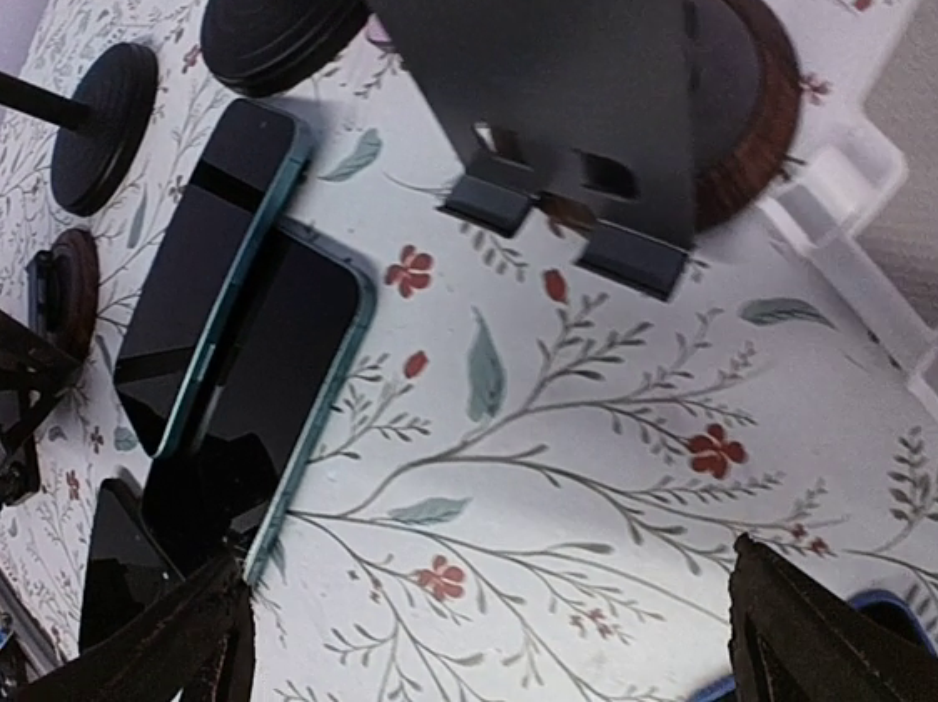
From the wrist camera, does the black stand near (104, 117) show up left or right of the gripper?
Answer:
The answer is left.
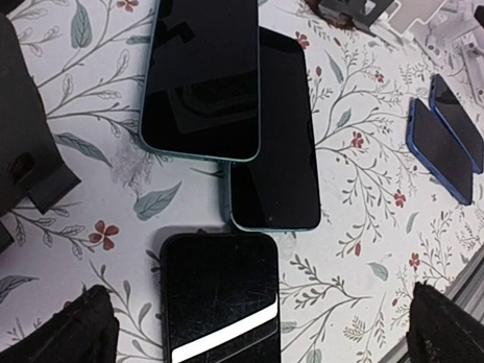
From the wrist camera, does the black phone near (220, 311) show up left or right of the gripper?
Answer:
The answer is left.
